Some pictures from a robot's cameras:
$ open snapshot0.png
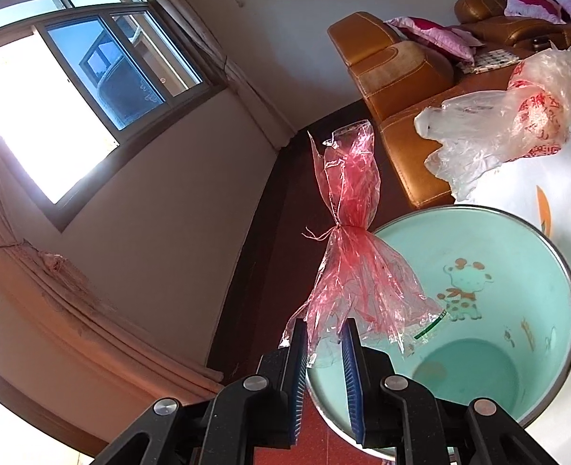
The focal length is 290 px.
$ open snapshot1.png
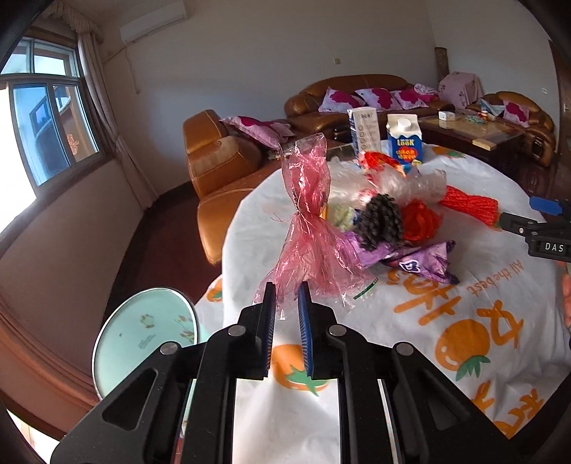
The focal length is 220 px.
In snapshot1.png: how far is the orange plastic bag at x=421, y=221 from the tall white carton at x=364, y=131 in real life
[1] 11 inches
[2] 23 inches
1
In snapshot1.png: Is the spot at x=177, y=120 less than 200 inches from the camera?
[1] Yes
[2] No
1
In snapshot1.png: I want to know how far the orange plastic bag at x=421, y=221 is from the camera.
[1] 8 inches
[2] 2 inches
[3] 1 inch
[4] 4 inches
1
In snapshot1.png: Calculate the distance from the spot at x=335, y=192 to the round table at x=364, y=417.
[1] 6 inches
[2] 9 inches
2
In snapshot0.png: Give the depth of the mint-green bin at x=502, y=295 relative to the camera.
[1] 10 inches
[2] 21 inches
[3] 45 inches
1
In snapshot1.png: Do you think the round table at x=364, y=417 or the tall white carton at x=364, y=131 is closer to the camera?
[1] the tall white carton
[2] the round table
2
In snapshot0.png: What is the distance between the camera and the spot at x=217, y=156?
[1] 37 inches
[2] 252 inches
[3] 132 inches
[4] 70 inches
4
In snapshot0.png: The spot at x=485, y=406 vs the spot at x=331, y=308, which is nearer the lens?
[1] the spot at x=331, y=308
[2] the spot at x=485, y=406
2
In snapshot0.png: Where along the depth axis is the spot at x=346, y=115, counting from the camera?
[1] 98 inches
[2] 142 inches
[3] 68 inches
1
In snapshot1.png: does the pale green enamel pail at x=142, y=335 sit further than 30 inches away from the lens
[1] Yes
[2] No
2
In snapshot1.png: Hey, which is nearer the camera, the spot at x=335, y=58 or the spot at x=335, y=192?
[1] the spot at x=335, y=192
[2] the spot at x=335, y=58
1
